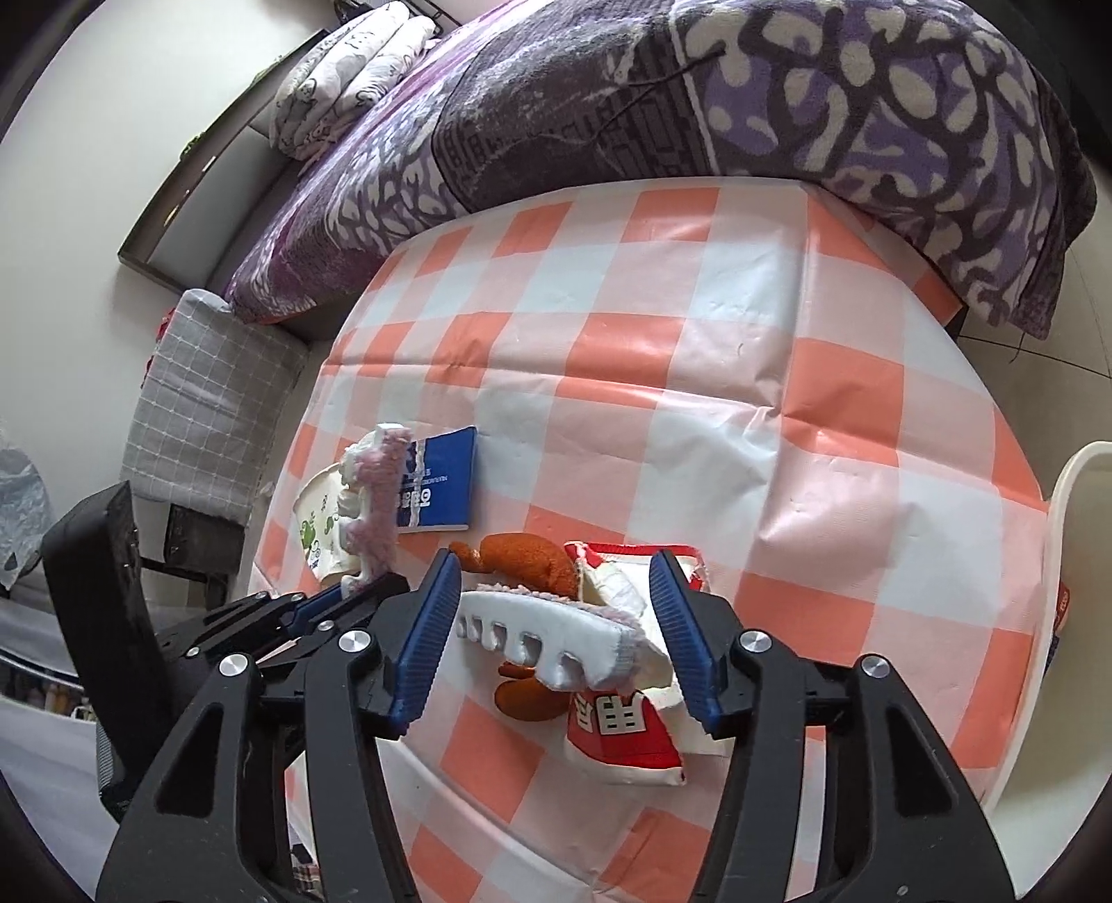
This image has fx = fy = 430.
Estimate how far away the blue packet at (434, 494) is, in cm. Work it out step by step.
Actual span ≈ 5.4 cm
Opposite edges: (432, 530), (439, 435)
Span in the image = √((439 - 432)² + (530 - 435)²) = 95 px
Depth = focal length × actual span / span in the image = 430 × 5.4 / 95 = 24.4 cm
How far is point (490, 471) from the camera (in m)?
0.24
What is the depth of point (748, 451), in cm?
16.0
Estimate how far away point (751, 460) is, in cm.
15.7
